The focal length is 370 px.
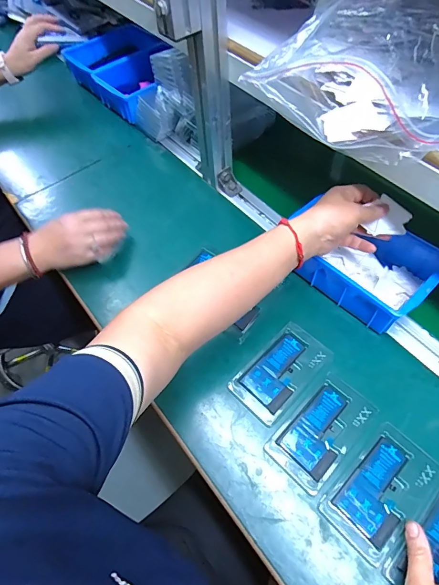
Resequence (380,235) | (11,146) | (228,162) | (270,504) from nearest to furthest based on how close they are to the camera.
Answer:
(270,504) < (380,235) < (228,162) < (11,146)

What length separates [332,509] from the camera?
1.307ft

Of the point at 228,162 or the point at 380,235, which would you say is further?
the point at 228,162

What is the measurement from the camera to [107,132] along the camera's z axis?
2.569 ft

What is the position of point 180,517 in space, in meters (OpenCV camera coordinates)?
(-0.056, 0.323, 0.536)

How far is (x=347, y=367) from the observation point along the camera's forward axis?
475 mm

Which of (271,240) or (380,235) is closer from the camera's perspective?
(271,240)

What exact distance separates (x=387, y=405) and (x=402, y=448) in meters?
0.049

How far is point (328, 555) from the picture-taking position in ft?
1.245

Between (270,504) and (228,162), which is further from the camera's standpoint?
(228,162)

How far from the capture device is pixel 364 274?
0.531m

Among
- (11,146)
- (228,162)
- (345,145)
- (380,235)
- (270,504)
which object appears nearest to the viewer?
(345,145)

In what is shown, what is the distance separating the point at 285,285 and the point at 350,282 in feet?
0.306

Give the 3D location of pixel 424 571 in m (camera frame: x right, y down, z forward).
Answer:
(0.187, 0.255, 0.342)

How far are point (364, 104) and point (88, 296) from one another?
1.535 feet

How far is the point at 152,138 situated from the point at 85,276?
1.068ft

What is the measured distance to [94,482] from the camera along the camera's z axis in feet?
0.909

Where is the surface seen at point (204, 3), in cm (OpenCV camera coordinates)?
(-1.7, -33.6, 43.5)

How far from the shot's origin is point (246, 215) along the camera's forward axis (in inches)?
25.48

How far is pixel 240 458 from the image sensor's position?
0.432 m

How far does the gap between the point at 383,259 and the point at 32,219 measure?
601 mm

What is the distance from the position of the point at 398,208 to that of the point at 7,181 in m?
0.667

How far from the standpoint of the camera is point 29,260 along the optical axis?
0.539 metres
